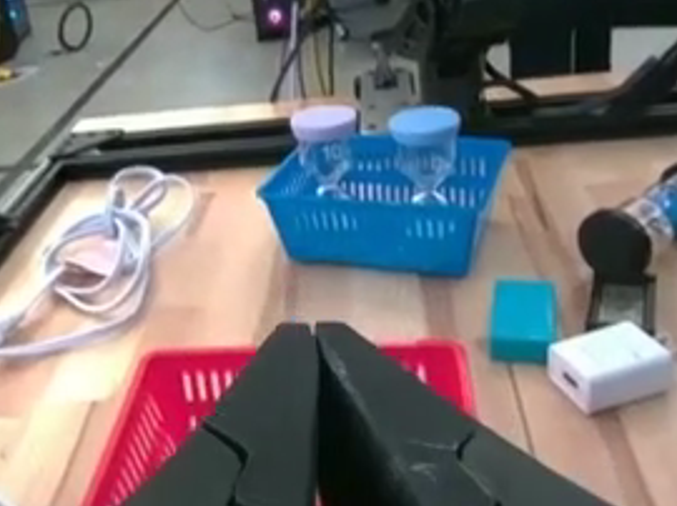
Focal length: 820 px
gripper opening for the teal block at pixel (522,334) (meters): 0.03
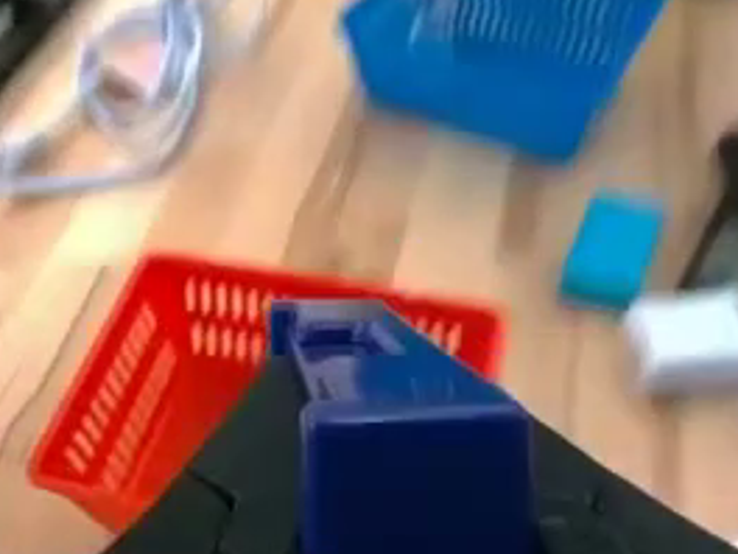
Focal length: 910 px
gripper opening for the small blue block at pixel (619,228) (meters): 0.03
